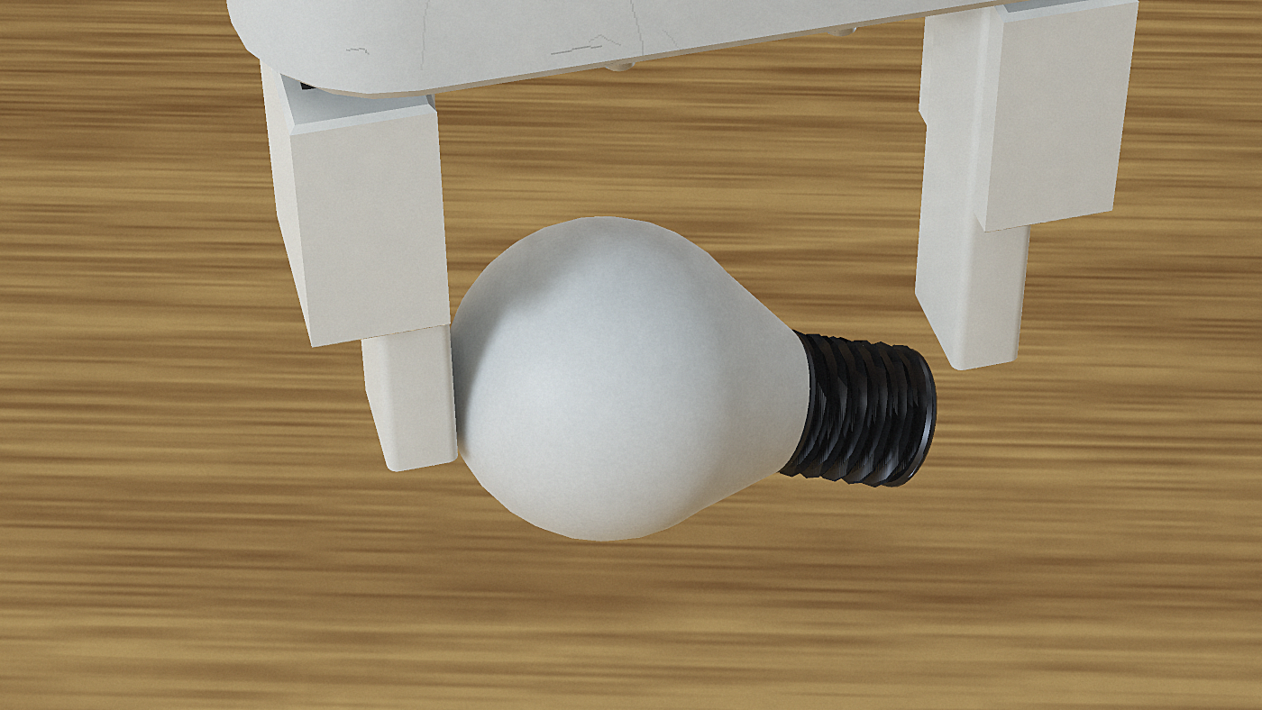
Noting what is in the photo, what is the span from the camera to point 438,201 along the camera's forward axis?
1.482 feet

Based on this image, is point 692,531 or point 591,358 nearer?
point 591,358

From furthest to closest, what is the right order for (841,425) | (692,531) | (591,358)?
(692,531)
(841,425)
(591,358)

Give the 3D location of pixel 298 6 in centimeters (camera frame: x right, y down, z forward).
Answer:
(-4.7, -4.9, 41.9)

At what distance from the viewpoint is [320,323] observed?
0.462 m

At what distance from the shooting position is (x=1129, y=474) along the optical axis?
656 millimetres

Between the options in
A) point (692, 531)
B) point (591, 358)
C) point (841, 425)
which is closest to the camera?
point (591, 358)

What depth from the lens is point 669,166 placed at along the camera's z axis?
775 mm

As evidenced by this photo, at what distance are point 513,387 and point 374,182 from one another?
53 millimetres

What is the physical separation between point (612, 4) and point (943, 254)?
10.3 centimetres

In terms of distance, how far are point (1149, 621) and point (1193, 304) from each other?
0.423ft

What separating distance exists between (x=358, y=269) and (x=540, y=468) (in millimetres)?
51

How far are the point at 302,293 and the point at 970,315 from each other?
4.52 inches

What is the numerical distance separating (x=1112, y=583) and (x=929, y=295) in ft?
0.421

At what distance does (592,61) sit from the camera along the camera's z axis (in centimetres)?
43.1

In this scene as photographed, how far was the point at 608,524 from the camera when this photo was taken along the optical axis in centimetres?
49.4

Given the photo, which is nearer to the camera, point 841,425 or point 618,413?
point 618,413

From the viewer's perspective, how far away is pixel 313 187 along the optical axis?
44.4cm

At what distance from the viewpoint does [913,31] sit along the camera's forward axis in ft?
2.767

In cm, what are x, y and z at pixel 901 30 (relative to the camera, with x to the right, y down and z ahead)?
(7.6, -9.2, 84.4)

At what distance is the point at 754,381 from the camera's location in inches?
19.51

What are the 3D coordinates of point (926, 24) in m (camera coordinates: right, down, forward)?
(0.049, -0.055, 0.496)
